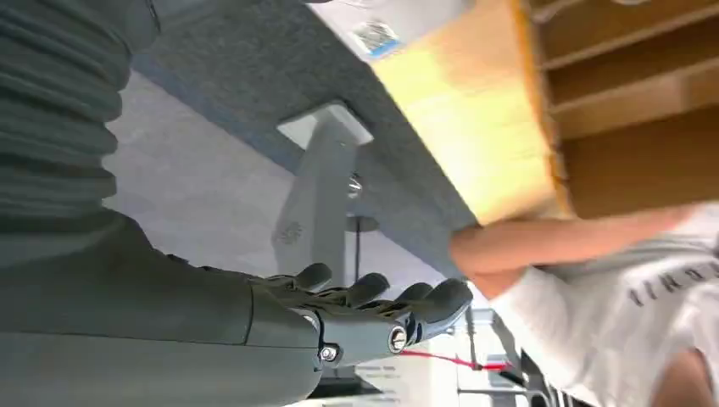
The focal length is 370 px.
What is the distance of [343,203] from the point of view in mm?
1447

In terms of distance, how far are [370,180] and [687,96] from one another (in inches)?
70.41

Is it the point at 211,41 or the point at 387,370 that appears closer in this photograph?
the point at 211,41

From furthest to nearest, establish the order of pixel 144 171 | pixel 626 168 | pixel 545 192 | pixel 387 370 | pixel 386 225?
pixel 387 370
pixel 386 225
pixel 144 171
pixel 545 192
pixel 626 168

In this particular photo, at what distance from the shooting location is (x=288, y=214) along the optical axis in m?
1.35

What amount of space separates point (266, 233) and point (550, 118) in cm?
274.5

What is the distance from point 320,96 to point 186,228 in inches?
72.91

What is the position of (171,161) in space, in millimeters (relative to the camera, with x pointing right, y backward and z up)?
(-960, -1861, 228)

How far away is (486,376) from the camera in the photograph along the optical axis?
17.882 ft

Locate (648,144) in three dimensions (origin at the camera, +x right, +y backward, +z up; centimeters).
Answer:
(18.4, -23.2, 3.9)

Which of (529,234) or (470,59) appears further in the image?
(529,234)

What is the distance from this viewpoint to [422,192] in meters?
2.13

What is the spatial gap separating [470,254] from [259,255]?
2928 millimetres

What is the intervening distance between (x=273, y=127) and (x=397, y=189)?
0.82 m

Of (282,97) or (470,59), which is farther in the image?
(282,97)

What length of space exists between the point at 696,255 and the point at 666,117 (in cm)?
66.5

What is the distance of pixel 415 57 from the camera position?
0.30m

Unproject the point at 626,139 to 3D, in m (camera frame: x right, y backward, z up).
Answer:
(0.176, -0.240, 0.044)

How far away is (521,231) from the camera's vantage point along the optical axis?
55.3 cm

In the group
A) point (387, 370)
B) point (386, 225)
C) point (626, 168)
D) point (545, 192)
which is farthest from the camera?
point (387, 370)

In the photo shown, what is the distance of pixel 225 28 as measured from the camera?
3.683 ft

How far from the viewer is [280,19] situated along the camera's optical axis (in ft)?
3.58

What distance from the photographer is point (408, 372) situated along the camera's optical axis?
4.97m
